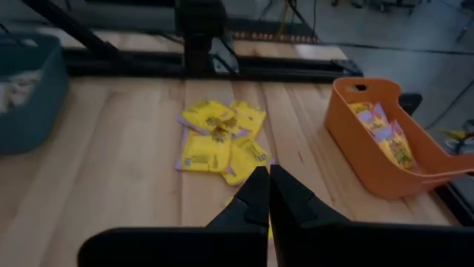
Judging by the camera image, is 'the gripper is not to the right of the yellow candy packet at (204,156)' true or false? false
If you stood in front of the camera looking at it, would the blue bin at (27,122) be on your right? yes
